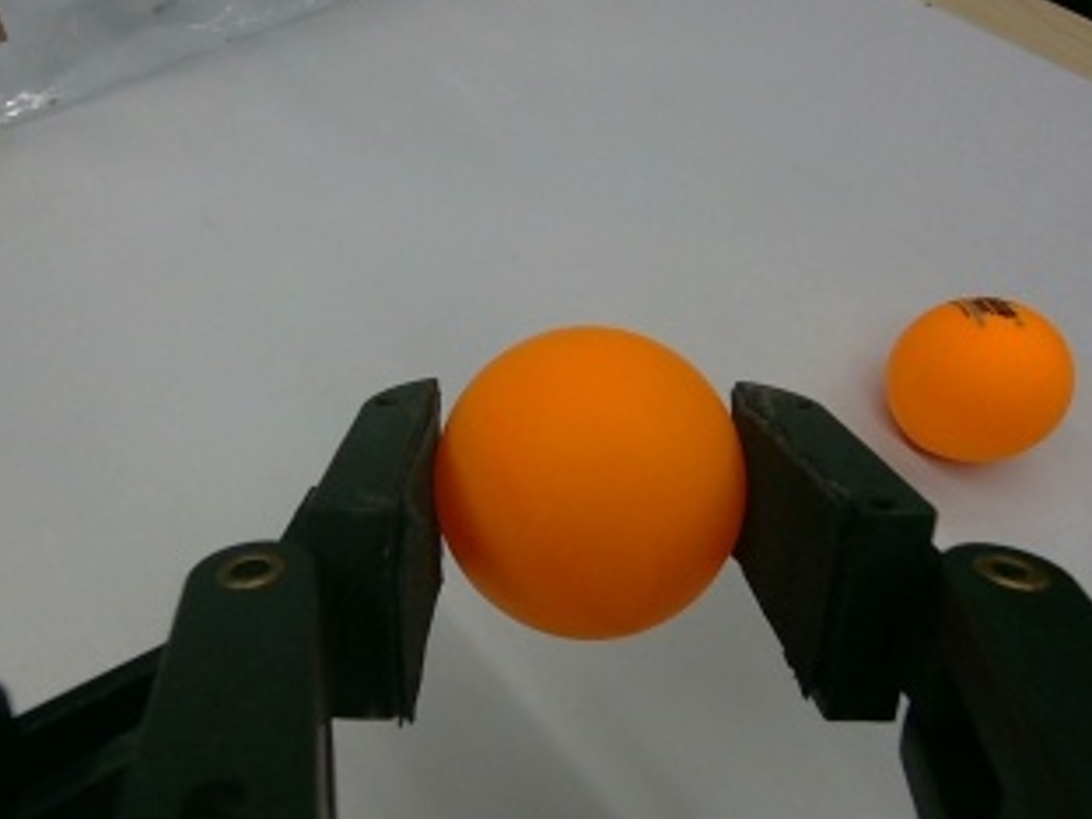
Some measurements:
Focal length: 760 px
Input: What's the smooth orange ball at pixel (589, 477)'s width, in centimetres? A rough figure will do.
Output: I'd say 3 cm.
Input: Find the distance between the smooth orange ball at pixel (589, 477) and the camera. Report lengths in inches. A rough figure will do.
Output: 3 in or so.
